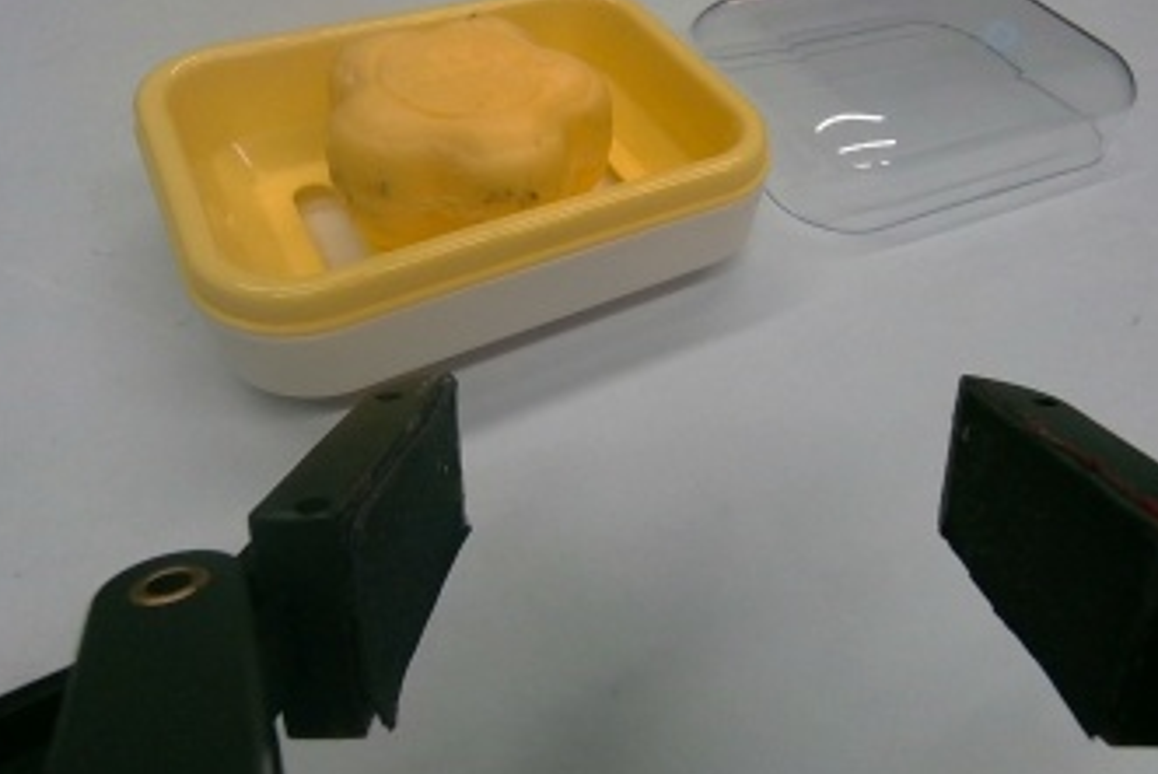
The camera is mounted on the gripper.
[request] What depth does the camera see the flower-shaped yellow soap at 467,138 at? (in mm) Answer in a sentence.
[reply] The distance between the lens and the flower-shaped yellow soap at 467,138 is 151 mm.
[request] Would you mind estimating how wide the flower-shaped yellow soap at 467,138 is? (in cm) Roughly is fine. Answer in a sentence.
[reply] The physical width of the flower-shaped yellow soap at 467,138 comes out to 6 cm.
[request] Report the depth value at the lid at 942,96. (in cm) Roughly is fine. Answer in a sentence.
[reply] Relative to the camera, the lid at 942,96 sits at a depth of 26 cm.
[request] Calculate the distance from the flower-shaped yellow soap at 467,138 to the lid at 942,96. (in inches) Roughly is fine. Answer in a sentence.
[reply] The real-world distance between the flower-shaped yellow soap at 467,138 and the lid at 942,96 is approximately 7 in.
